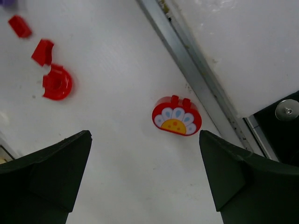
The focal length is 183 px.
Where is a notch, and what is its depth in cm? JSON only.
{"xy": [57, 83], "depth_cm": 25.4}
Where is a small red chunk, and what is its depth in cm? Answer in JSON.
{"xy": [43, 51], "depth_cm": 24.1}
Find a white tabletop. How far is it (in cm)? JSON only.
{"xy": [116, 154], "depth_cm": 29.5}
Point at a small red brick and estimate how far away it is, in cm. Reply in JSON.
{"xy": [19, 26], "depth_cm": 23.9}
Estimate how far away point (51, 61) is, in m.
0.257
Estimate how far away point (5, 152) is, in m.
0.320
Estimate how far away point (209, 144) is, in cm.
12.5
